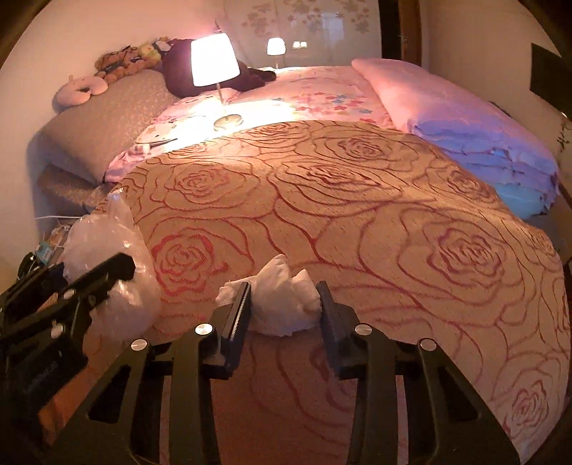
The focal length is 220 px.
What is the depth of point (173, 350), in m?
0.069
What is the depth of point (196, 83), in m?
0.579
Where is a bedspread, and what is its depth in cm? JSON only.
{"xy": [393, 233], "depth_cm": 15.2}
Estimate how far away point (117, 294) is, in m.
0.088
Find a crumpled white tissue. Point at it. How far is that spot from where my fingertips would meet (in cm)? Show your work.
Where the fingertips would meet: pixel (285, 296), depth ≈ 12.9 cm
Crumpled white tissue: pixel (282, 304), depth ≈ 10.2 cm
Forward = object depth − fingertip depth = 10.2 − 12.9 = -2.7 cm
Right of the fingertips ≈ -0.2 cm
Down from the fingertips ≈ -0.3 cm
Distance = √(forward² + right² + down²) = √((-2.7)² + (-0.2)² + (-0.3)²) = 2.7 cm
